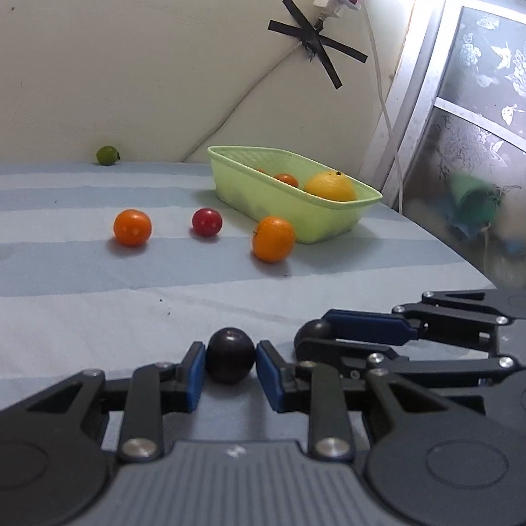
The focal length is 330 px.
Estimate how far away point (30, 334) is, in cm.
14.7
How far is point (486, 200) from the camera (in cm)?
49.0
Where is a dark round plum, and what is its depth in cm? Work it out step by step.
Pixel: (230, 361)
Endpoints: (223, 384), (237, 328)
Size in pixels = √((237 − 223)² + (384 − 328)²) = 58 px
True size ≈ 2.8 cm
Depth = focal length × true size / size in pixels = 330 × 2.8 / 58 = 15.9 cm
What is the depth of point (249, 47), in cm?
41.5
